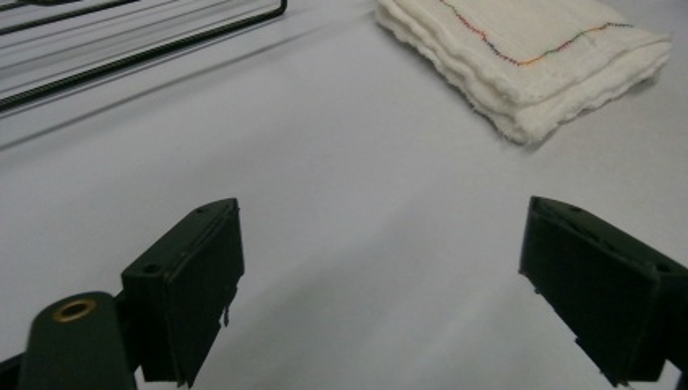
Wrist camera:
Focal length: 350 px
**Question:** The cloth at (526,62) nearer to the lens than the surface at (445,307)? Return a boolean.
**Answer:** false

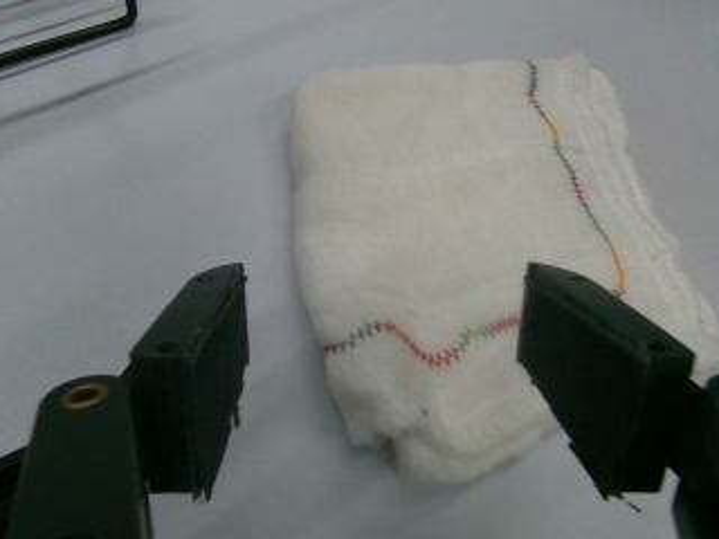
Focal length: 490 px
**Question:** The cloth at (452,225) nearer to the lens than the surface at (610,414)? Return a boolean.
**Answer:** false

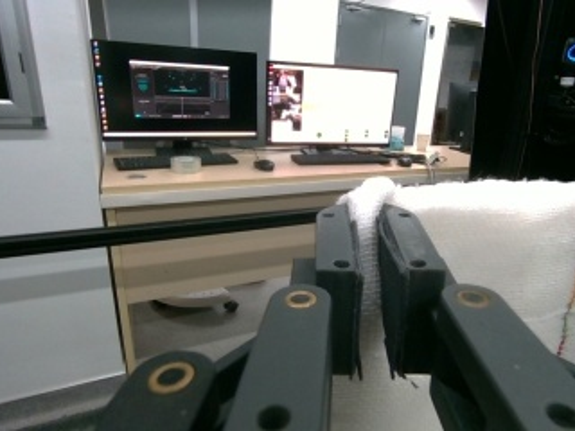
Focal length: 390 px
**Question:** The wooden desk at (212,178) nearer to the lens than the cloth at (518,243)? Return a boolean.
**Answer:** false

